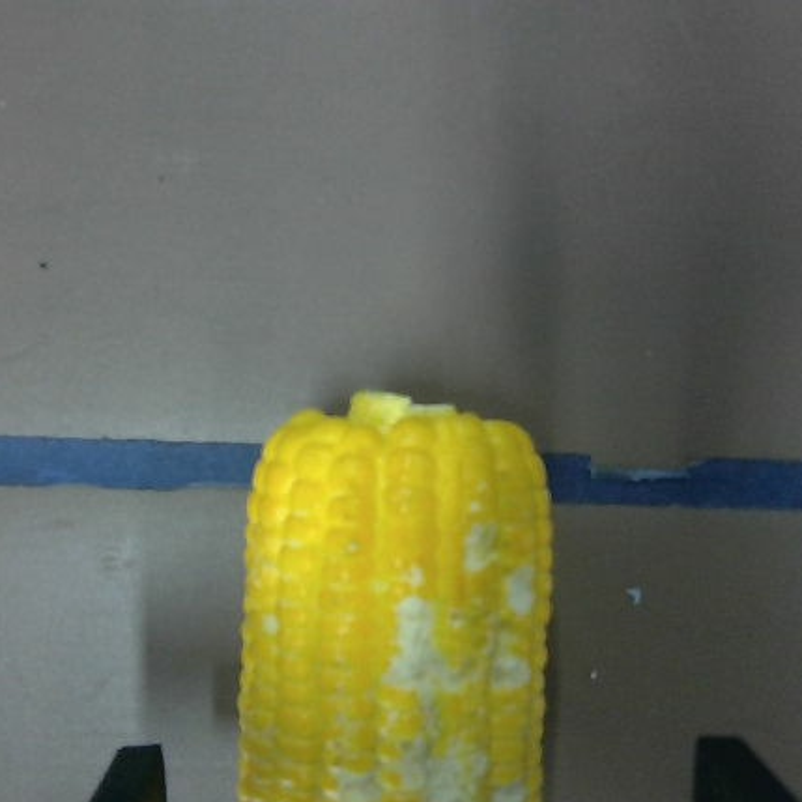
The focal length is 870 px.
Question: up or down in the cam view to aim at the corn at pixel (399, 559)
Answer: Up.

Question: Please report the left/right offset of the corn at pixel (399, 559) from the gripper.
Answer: Left 6 millimeters.

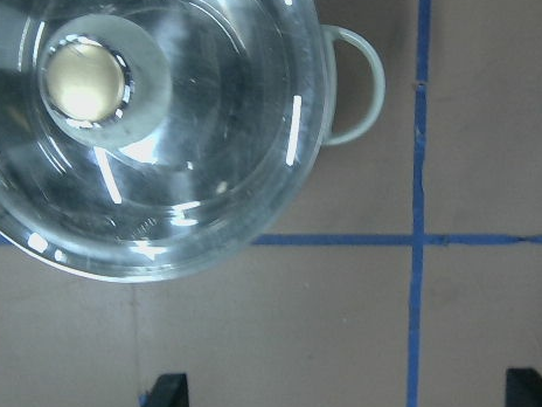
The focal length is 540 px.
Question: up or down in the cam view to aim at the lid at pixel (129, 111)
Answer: Up.

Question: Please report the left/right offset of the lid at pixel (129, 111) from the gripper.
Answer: Left 100 millimeters.

